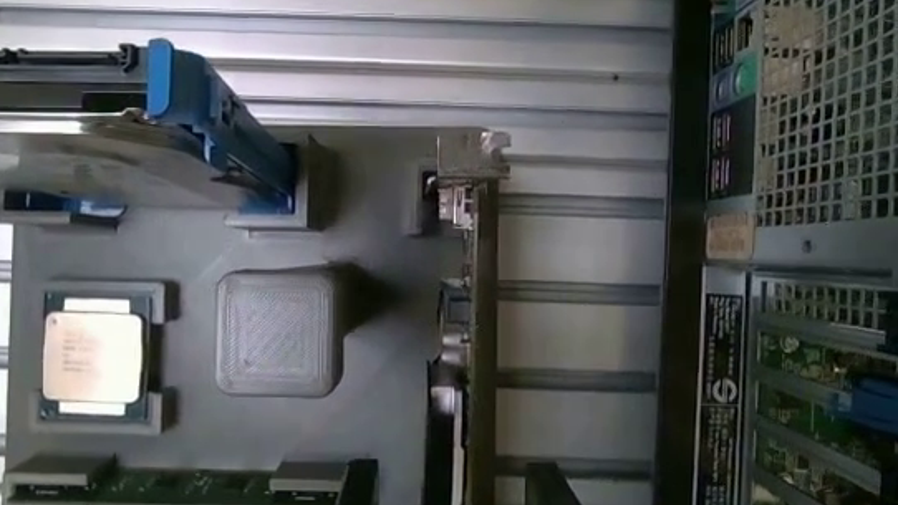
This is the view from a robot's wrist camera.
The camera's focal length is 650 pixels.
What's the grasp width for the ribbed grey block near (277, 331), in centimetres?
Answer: It measures about 3.0 centimetres.
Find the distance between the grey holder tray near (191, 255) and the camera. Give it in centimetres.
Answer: That's 29.2 centimetres.
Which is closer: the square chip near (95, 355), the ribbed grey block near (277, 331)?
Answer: The ribbed grey block, it seems.
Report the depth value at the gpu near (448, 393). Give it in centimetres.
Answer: 21.8 centimetres.
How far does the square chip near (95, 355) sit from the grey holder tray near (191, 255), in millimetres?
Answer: It comes to 57 millimetres.
